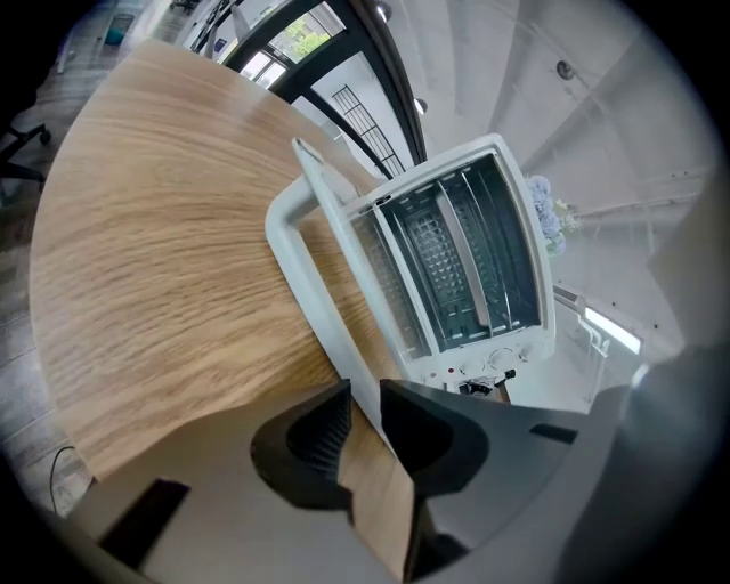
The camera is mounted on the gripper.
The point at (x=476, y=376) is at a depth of 309 mm.
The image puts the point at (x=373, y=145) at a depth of 5265 mm.
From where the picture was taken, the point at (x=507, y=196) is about 209 mm away.
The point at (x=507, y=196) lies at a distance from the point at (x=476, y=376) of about 349 mm.
